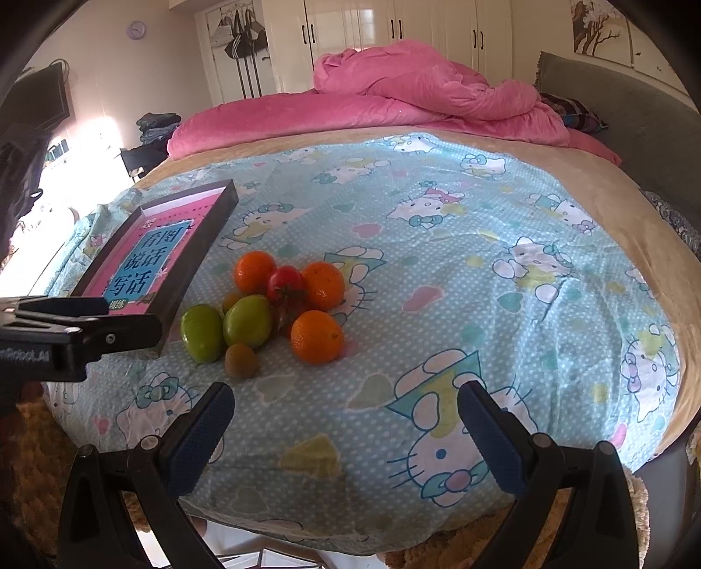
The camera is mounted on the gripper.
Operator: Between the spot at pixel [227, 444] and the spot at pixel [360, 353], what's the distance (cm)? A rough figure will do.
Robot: 12 cm
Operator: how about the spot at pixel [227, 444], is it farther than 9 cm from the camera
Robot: yes
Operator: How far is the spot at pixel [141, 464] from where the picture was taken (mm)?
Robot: 49 mm
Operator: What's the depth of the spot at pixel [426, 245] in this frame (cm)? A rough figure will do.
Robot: 27 cm
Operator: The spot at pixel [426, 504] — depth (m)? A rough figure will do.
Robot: 0.13 m
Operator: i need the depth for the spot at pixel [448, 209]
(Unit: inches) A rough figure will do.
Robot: 12 in
